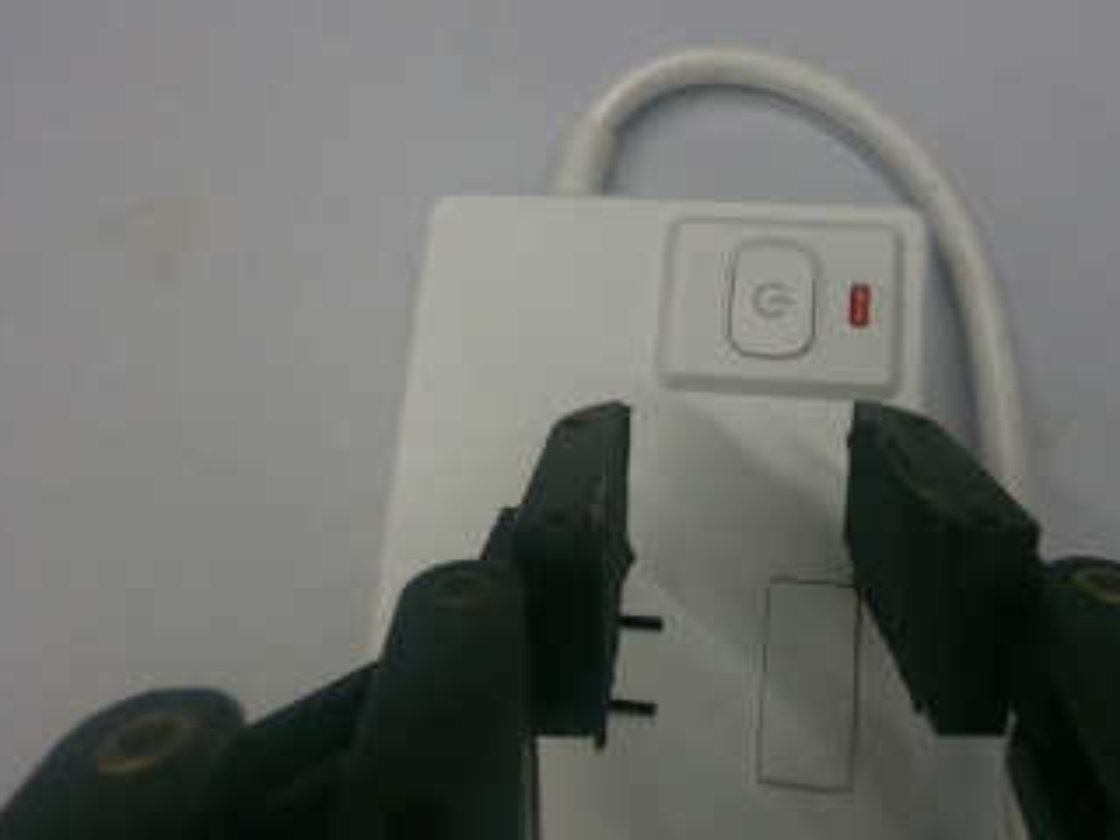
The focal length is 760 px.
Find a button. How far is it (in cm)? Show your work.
Position in the image: (771, 302)
Endpoints: (773, 243), (773, 358)
Apparent span = 358 - 243 = 115 px
True span ≈ 1.9 cm
Distance = focal length * true span / apparent span = 760 * 1.9 / 115 = 12.6 cm
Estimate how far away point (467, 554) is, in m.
0.122
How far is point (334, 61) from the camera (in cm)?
16.9
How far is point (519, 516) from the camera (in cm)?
7.4
